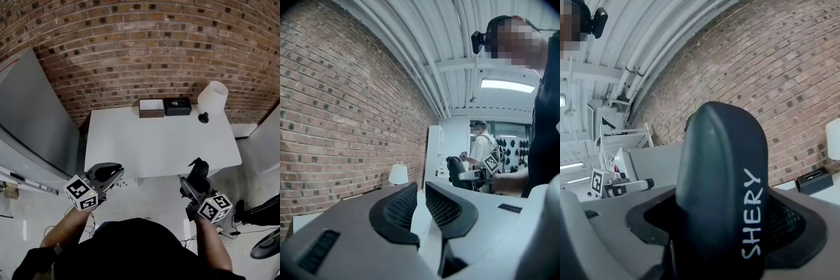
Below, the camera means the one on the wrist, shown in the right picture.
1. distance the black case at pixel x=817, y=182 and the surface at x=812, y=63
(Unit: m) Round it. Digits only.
0.81
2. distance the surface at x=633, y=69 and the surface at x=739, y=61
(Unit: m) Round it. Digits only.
1.30
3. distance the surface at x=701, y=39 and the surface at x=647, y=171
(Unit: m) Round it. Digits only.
1.38
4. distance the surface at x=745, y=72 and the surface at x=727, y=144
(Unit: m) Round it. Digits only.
0.90
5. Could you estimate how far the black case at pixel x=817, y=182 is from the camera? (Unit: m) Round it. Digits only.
0.38
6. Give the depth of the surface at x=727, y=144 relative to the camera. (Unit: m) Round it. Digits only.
0.07
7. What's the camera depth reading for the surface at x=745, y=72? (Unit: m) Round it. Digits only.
0.71
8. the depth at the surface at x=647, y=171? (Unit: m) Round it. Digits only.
0.80
